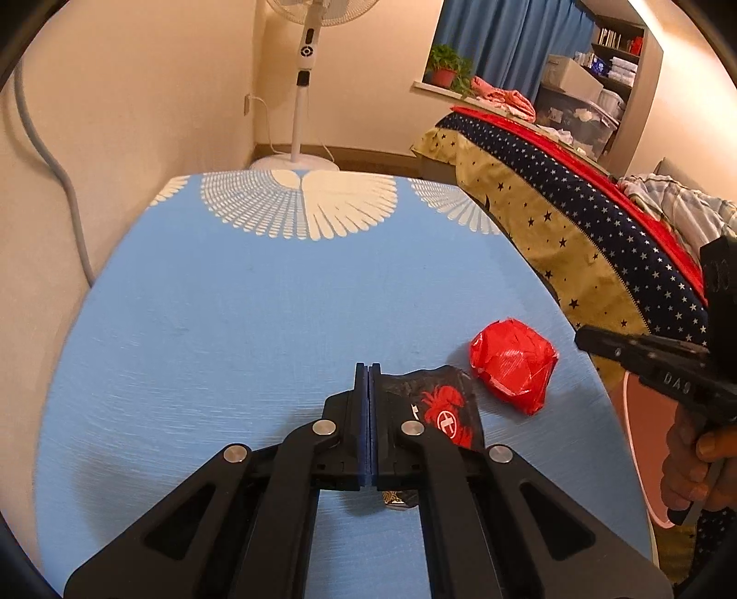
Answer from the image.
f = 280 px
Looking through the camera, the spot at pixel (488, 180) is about 66.5 cm away.
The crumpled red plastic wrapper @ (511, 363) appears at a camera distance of 17.8 cm.
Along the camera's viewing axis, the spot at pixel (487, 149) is 66.2 cm out.
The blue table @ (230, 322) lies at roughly 18.4 cm from the camera.
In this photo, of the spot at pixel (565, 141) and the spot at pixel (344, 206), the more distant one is the spot at pixel (565, 141).
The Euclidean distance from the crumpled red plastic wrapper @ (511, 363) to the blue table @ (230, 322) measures 20.1 cm.
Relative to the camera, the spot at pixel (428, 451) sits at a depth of 6.7 cm.
